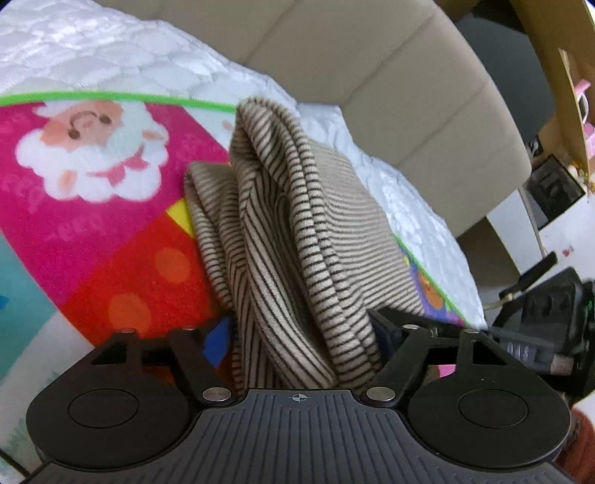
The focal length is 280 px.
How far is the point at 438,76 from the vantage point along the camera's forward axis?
401mm

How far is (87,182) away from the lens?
0.429 ft

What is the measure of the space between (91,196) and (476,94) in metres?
0.631

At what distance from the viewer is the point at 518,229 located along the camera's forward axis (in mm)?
822

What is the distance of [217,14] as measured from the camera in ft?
1.023

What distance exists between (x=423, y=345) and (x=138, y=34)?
44.3 cm

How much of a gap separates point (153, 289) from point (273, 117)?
0.112 metres

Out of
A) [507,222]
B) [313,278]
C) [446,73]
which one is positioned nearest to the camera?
[313,278]

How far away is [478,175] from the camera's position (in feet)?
1.851

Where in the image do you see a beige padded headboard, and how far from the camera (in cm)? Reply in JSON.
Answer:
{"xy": [391, 75], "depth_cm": 40.5}

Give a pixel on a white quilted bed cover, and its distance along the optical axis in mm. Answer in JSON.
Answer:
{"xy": [111, 56], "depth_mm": 201}

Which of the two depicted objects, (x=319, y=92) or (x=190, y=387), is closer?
(x=190, y=387)

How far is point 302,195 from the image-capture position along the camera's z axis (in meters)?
0.123

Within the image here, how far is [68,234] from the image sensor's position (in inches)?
4.37

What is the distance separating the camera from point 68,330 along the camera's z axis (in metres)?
0.091

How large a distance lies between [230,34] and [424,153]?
441mm

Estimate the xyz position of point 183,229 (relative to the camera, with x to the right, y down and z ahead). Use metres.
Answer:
(-0.073, -0.011, 0.167)

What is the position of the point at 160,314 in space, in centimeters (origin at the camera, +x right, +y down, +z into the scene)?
(-7.2, 3.5, 13.0)

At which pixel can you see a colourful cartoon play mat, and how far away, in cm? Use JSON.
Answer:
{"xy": [93, 208], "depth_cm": 12.8}

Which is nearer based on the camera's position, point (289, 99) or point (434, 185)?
point (289, 99)
